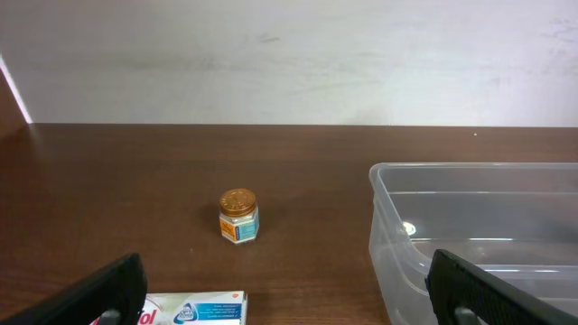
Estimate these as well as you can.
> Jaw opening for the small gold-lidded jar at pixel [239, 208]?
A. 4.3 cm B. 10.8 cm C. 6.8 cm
A
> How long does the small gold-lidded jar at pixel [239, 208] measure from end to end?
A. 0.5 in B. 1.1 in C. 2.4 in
C
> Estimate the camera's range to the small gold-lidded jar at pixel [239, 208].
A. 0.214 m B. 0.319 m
B
